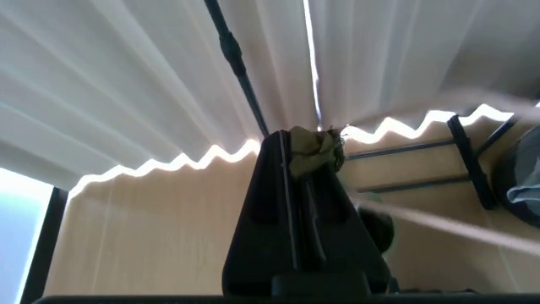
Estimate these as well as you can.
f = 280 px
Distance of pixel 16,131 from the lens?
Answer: around 42.3 inches
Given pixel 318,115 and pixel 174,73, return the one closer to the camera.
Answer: pixel 174,73
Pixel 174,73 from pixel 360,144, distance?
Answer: around 32.8 inches
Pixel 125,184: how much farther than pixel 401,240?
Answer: around 14.9 inches
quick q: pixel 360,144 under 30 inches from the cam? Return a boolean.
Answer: false
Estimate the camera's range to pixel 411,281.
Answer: around 38.9 inches
